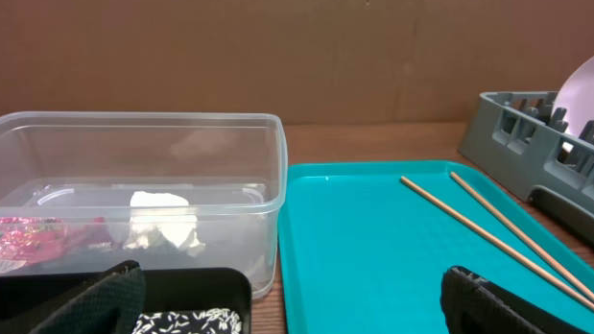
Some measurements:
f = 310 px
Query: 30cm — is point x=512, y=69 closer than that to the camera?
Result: Nope.
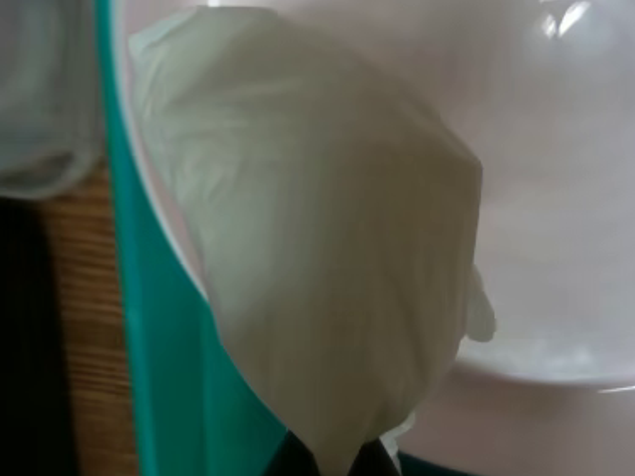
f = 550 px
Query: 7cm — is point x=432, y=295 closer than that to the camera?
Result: Nope.
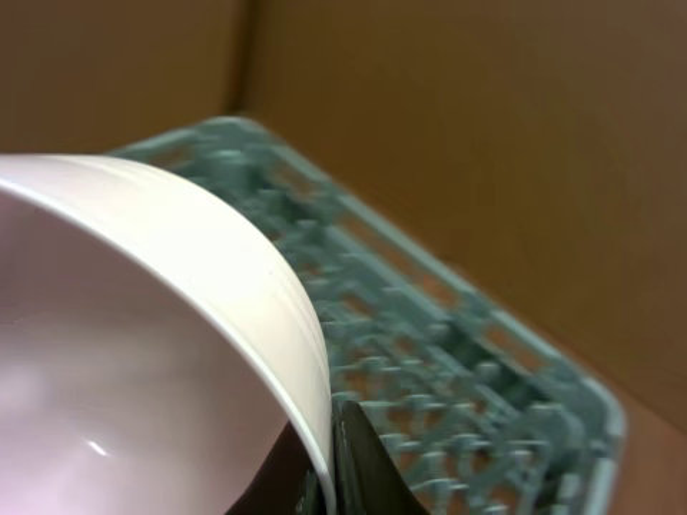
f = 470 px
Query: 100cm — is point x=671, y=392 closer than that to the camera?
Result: Yep.
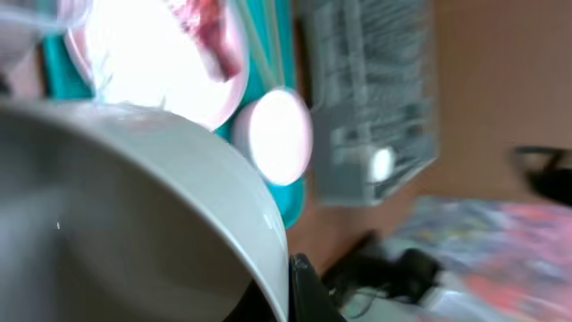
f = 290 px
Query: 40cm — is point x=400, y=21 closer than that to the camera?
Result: Nope.
